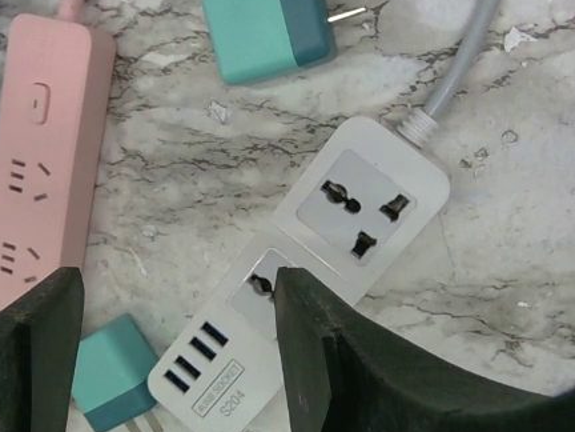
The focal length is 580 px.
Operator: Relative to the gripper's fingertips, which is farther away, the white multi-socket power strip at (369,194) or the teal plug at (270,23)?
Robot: the teal plug
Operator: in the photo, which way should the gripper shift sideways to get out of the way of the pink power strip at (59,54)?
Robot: right
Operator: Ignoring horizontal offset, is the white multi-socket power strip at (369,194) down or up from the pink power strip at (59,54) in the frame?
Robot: down
